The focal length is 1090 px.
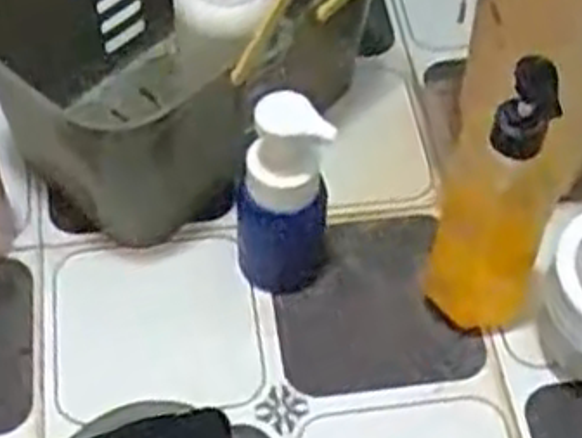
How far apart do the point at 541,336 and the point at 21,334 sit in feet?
1.15

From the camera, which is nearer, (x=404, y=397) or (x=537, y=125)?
(x=537, y=125)

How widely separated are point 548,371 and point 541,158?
0.574ft

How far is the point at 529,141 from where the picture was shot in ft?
1.99

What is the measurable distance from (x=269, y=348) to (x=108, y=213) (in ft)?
0.57

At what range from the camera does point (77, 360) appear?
2.364 ft

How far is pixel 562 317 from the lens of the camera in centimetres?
67.3

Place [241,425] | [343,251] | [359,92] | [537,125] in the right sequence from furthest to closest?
[359,92] > [343,251] > [241,425] > [537,125]

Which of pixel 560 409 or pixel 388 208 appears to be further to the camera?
pixel 388 208

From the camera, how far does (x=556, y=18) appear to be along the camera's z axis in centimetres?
65.4

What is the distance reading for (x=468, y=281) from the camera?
0.70 metres

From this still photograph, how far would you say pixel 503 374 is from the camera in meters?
0.72

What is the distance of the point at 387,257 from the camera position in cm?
76.6

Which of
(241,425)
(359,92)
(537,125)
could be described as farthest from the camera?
(359,92)

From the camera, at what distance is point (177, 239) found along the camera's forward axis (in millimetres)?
776

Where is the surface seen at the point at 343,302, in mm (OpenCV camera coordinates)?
(36, 57, 752)

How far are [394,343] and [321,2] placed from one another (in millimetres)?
235

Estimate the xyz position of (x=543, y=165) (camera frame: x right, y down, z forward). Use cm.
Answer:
(14.5, -3.1, 62.9)

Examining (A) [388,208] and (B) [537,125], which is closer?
(B) [537,125]

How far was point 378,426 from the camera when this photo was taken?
0.70 metres

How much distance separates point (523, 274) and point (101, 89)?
0.36m

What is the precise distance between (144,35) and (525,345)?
375 millimetres

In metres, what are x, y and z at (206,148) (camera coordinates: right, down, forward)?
(-0.061, -0.052, 0.791)
